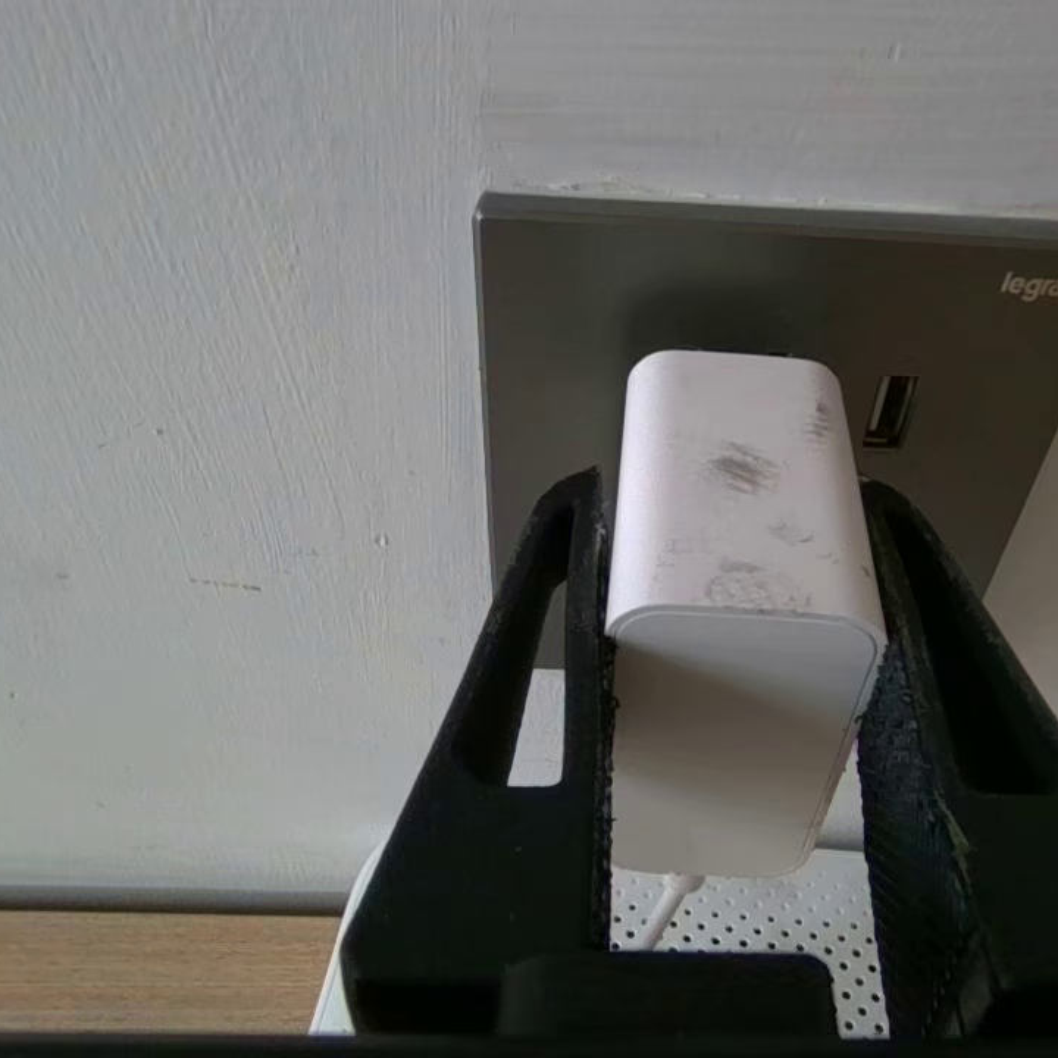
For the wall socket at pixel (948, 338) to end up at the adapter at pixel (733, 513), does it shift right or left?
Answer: left
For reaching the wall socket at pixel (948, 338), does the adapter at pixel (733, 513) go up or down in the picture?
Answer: up
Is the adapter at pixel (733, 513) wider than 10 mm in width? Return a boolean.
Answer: true
